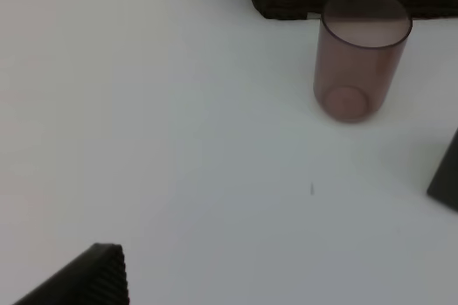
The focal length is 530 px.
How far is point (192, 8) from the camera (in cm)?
53.5
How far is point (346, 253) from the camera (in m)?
0.389
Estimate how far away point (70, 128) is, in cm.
43.7
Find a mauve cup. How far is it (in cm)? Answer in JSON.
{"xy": [365, 26], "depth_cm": 40.8}
